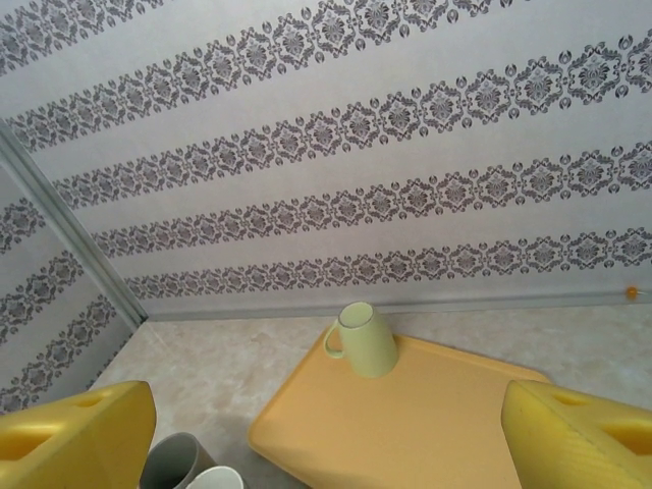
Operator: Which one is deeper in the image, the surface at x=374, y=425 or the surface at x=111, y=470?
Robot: Of the surface at x=111, y=470 and the surface at x=374, y=425, the camera is farther from the surface at x=374, y=425.
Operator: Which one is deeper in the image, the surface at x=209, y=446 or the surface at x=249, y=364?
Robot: Of the surface at x=249, y=364 and the surface at x=209, y=446, the camera is farther from the surface at x=249, y=364.
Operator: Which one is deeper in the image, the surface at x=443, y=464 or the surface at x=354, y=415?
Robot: Of the surface at x=354, y=415 and the surface at x=443, y=464, the camera is farther from the surface at x=354, y=415.
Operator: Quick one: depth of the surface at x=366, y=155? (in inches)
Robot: The surface at x=366, y=155 sits 24.4 in from the camera.
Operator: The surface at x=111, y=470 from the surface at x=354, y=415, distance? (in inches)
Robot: The segment joining the surface at x=111, y=470 and the surface at x=354, y=415 has a length of 21.9 in.
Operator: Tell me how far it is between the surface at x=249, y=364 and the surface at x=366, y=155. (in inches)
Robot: In the real scene, the surface at x=249, y=364 and the surface at x=366, y=155 are separated by 17.0 in, point to point.
